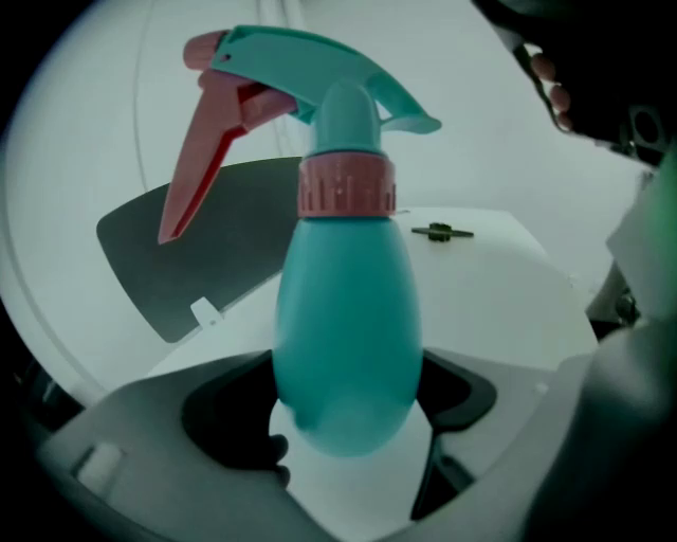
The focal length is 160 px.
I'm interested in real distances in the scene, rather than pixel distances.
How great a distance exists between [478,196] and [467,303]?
68.1 centimetres

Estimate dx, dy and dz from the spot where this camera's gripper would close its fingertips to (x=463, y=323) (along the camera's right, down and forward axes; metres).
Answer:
(0.143, 0.012, 0.052)

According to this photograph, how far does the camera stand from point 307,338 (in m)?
0.06

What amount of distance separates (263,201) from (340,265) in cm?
32.4

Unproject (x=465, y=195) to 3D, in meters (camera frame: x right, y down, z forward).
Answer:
(0.570, -0.342, 0.574)

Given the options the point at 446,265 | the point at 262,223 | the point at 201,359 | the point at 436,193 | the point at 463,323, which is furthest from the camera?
the point at 436,193

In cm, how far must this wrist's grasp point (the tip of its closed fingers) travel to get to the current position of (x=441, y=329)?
12.7

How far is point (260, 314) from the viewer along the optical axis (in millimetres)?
253

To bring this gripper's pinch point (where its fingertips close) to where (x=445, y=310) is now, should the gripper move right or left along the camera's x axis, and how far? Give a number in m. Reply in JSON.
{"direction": "right", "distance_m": 0.132}

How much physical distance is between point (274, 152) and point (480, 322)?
0.79 metres

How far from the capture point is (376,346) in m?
0.06

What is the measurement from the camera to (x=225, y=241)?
10.15 inches

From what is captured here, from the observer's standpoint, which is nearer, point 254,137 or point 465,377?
point 465,377

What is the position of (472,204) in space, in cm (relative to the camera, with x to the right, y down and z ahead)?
(59.9, -29.9, 57.2)

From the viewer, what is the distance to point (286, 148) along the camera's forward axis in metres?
0.52

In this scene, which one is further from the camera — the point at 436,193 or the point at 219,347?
the point at 436,193

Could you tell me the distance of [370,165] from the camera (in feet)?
0.19

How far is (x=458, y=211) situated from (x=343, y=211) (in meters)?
0.74

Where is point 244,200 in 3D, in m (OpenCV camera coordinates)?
(-0.186, -0.136, 0.269)

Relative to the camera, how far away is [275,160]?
296 millimetres

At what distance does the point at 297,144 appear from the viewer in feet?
1.64

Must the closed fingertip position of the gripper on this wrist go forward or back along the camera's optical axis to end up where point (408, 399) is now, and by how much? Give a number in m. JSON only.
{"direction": "back", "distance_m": 0.041}

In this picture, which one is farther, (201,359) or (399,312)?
(201,359)

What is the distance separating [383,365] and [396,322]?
0.02 metres

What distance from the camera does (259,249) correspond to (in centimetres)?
31.9

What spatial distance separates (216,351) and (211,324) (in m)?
0.07

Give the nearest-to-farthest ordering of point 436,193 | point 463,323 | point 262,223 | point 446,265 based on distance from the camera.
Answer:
point 463,323, point 446,265, point 262,223, point 436,193
